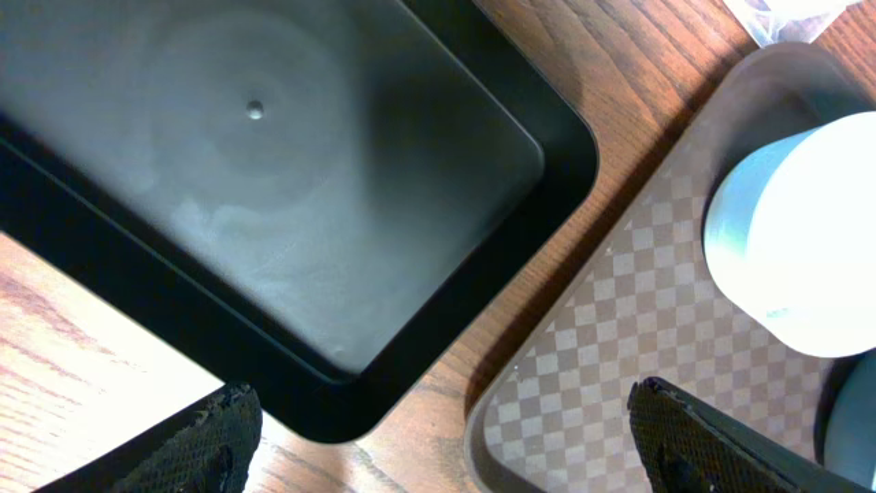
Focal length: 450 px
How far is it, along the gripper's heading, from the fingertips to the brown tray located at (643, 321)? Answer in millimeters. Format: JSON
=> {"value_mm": 142}
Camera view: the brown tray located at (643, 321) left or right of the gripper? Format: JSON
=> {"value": "right"}
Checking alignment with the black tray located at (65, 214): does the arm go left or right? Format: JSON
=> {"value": "left"}
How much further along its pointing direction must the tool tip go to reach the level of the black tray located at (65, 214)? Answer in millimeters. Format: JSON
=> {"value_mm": 107}
